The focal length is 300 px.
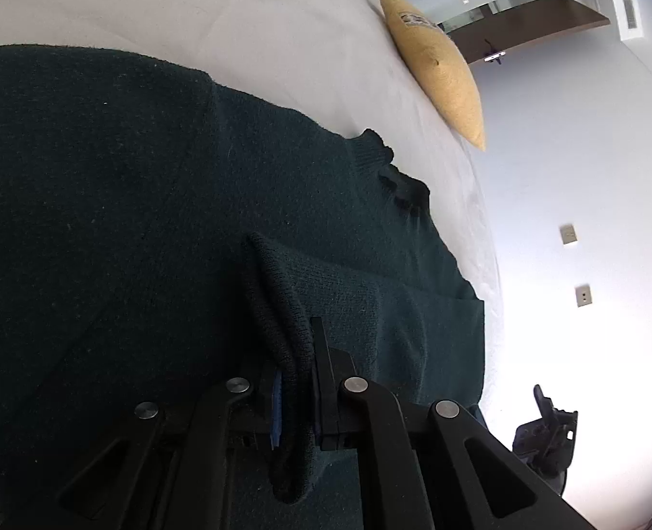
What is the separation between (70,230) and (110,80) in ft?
0.247

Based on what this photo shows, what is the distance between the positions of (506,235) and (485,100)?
3.067ft

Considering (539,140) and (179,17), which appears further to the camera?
(539,140)

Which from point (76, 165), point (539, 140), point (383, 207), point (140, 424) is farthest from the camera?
point (539, 140)

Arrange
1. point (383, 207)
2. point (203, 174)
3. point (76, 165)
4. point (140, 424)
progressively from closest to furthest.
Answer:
point (140, 424) < point (76, 165) < point (203, 174) < point (383, 207)

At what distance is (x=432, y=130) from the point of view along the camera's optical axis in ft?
1.770

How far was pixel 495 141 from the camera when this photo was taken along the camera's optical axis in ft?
5.091

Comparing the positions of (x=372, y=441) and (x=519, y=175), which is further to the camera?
(x=519, y=175)

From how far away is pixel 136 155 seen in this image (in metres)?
0.101

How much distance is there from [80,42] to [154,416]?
18.0cm

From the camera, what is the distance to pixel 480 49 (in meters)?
1.519

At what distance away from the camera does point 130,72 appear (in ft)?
0.326

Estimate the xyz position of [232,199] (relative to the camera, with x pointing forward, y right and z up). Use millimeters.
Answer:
(136, -45, 32)

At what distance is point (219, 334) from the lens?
11.8cm

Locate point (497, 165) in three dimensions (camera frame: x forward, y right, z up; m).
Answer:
(1.544, 1.068, 0.584)

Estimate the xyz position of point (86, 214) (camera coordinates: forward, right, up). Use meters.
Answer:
(0.085, -0.090, 0.018)

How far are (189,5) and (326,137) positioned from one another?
0.153 meters

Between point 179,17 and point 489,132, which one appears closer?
point 179,17

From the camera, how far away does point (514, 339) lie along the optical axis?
4.551ft

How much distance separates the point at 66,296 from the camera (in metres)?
0.078

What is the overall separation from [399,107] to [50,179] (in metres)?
0.458

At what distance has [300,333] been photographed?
0.106 metres

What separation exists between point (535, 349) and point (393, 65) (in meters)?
1.565
